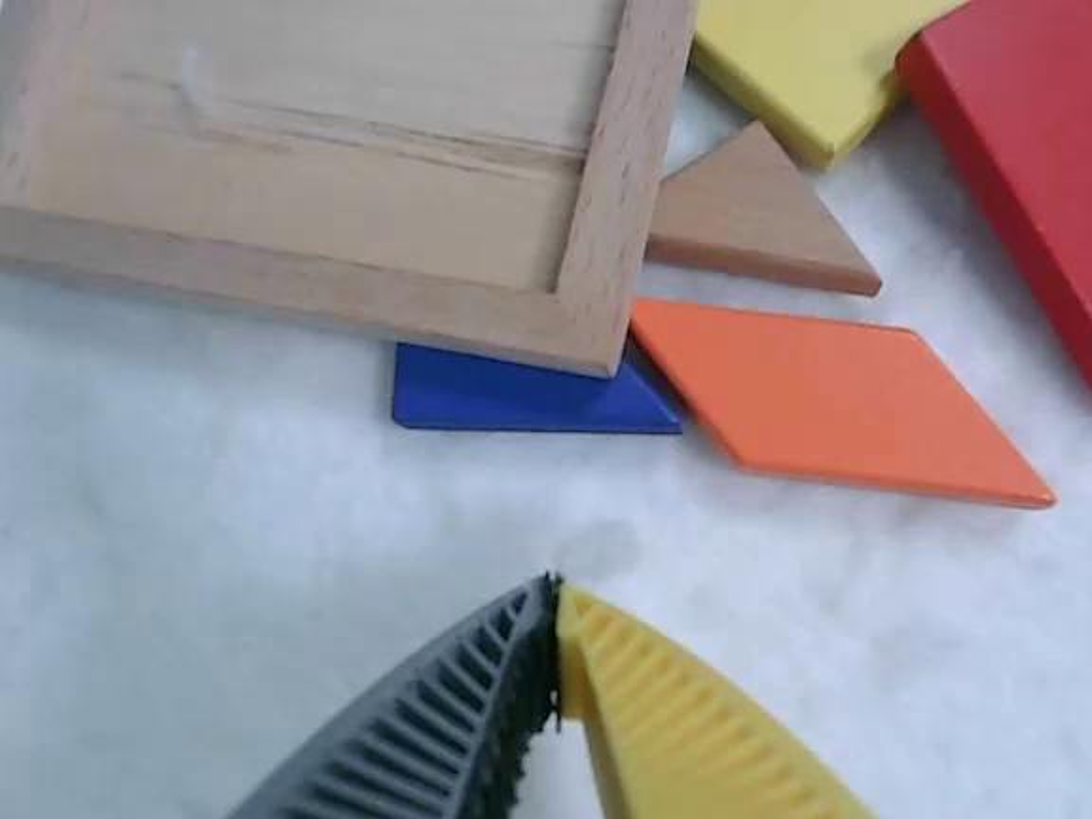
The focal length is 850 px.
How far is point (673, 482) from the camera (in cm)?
14.0
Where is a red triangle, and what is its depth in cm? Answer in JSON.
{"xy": [1058, 105], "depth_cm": 13.0}
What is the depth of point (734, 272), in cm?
13.9
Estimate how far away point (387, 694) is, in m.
0.099
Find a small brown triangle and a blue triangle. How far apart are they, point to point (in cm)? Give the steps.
Small brown triangle: pixel (740, 213), depth ≈ 13.7 cm
Blue triangle: pixel (448, 389), depth ≈ 13.7 cm
Offset across the image ≈ 5.5 cm
Depth offset = 13.7 − 13.7 = 0.0 cm
Distance = √(offset across the image² + depth offset²) = √(5.5² + 0.0²) = 5.5 cm
